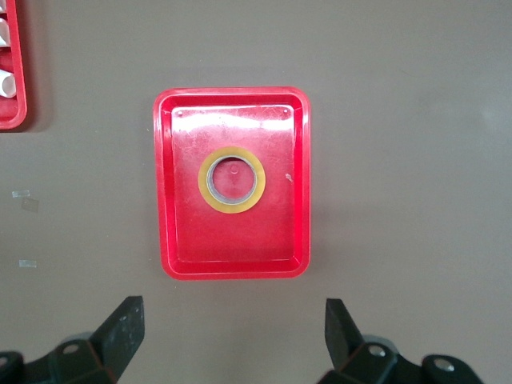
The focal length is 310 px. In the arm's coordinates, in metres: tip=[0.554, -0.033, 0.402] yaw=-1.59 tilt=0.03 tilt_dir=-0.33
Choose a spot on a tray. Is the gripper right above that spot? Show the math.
Tray: at (184, 233)
Spot straight below the gripper: (247, 210)
Gap right in the image ≈ -0.119 m
Gap up in the image ≈ -0.047 m
Image right, in the arm's axes = (cos(yaw), sin(yaw)) = (cos(-1.59), sin(-1.59)) = (-0.019, -1.000)
Image up, in the arm's axes = (-sin(yaw), cos(yaw)) = (1.000, -0.019)
Move = gap right * image right + gap up * image up = -0.119 * (-0.019, -1.000) + (-0.047) * (1.000, -0.019) = (-0.045, 0.120) m
Goal = tip + move = (0.554, -0.033) + (-0.045, 0.120) = (0.509, 0.087) m
Length of the move = sqrt((-0.045)^2 + 0.120^2) = 0.128 m
Lined up (within 0.02 m)? 0.128 >= 0.02, so no
